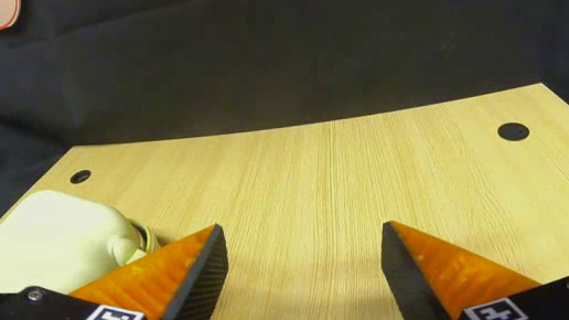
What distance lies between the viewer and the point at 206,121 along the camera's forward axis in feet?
2.16

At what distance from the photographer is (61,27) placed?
503 mm

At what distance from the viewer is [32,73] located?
58.0 cm

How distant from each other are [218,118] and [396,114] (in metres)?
0.33

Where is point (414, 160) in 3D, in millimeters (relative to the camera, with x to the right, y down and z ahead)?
(198, 8, 523)

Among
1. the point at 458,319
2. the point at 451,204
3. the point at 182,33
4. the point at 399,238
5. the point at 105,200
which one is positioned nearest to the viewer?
the point at 458,319

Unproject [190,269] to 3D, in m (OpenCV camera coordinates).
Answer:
(-0.034, 0.048, 0.124)

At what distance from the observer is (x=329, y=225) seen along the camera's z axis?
467 millimetres

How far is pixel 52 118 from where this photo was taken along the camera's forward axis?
66.9 centimetres

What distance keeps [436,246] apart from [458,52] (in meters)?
0.51

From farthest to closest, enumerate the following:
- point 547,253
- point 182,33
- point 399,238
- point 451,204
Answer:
point 182,33, point 451,204, point 547,253, point 399,238

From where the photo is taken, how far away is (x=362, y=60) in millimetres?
538

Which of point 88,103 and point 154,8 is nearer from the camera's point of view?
point 154,8

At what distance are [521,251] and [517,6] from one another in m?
0.42

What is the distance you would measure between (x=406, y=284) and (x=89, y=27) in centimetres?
61.6

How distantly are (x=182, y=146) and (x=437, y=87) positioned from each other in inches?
19.61

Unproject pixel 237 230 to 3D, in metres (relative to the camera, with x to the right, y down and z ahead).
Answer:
(-0.065, 0.114, 0.491)

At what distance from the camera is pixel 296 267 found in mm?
421

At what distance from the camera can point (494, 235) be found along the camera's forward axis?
0.38 meters

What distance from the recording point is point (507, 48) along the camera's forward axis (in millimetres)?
500

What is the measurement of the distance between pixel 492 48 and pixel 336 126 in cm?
32.2

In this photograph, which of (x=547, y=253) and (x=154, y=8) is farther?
(x=154, y=8)
